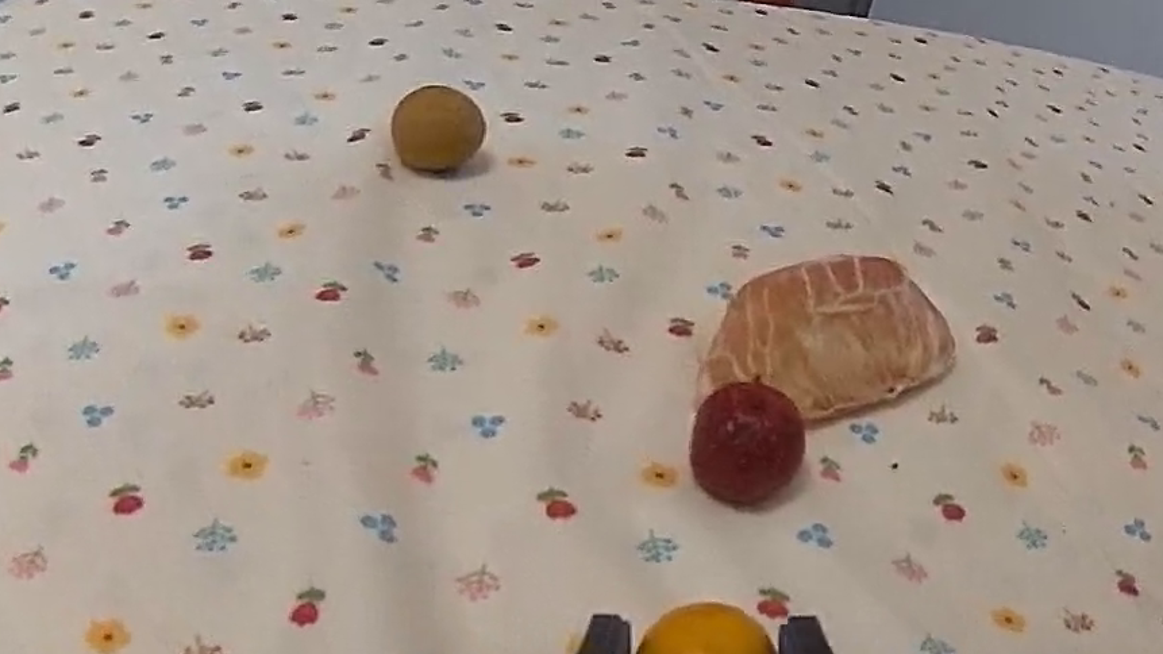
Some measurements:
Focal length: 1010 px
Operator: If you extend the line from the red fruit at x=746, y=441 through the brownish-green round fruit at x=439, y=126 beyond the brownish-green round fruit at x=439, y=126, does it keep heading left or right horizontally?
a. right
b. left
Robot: b. left
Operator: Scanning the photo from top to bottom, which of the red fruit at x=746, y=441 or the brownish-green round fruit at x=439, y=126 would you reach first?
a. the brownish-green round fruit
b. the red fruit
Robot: a. the brownish-green round fruit
